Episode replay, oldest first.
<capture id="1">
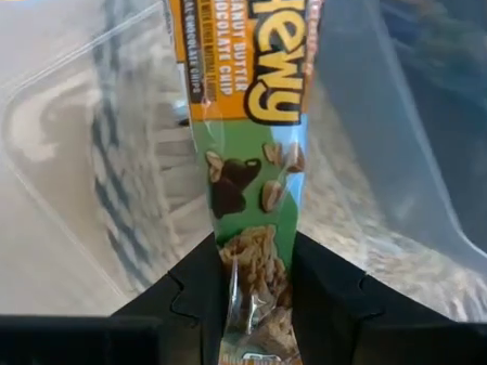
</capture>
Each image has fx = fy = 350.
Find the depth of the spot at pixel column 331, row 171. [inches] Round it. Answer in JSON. {"answer_in": 8}
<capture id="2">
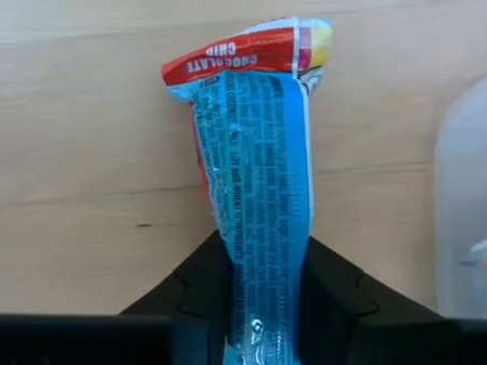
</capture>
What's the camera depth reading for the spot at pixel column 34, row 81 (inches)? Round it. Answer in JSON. {"answer_in": 4}
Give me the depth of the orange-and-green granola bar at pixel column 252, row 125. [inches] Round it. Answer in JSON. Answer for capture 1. {"answer_in": 3}
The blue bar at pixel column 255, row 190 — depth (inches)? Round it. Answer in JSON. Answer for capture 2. {"answer_in": 3}
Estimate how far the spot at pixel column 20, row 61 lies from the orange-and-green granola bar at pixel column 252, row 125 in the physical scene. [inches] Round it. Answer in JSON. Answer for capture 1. {"answer_in": 4}
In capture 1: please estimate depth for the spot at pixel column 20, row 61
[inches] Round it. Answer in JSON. {"answer_in": 5}
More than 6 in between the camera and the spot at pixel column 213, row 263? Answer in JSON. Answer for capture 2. {"answer": false}
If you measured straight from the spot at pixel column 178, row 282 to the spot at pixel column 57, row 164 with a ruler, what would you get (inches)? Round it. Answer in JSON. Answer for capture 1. {"answer_in": 4}
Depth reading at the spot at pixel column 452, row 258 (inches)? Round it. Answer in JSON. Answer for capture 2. {"answer_in": 5}
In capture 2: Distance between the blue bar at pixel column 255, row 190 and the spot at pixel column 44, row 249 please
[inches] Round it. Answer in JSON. {"answer_in": 3}
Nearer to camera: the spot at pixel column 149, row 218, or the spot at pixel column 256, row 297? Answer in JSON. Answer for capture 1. {"answer": "spot at pixel column 256, row 297"}
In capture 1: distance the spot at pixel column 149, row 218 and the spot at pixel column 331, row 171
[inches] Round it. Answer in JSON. {"answer_in": 4}
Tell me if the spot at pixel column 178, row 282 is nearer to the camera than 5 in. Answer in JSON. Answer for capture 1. {"answer": true}
